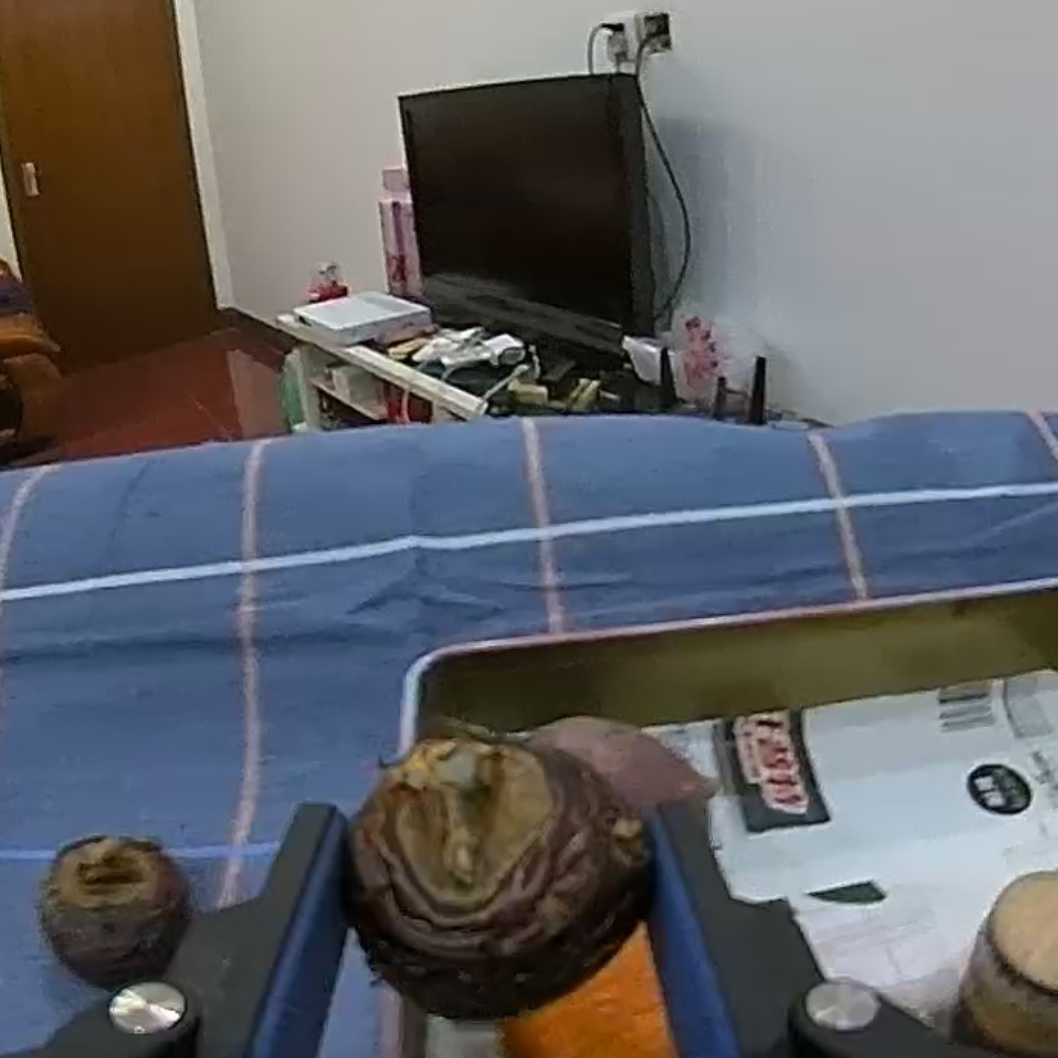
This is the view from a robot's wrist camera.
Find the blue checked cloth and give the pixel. <216, 606>
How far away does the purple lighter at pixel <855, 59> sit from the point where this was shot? purple lighter not found
